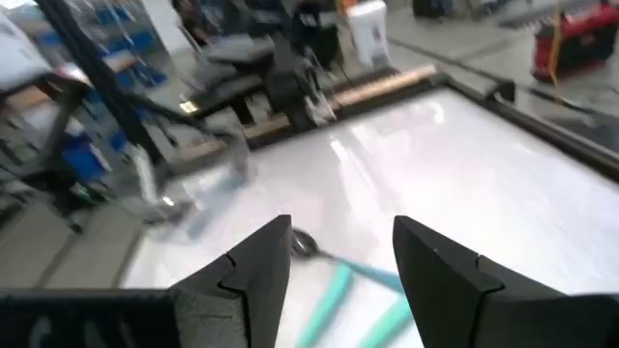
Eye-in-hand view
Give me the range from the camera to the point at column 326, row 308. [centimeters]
35.9
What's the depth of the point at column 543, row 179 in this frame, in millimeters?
434
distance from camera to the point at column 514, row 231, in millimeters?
379
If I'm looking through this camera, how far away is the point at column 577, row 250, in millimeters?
337
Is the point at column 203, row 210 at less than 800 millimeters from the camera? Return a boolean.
true
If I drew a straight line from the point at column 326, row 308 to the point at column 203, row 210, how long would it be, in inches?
14.1
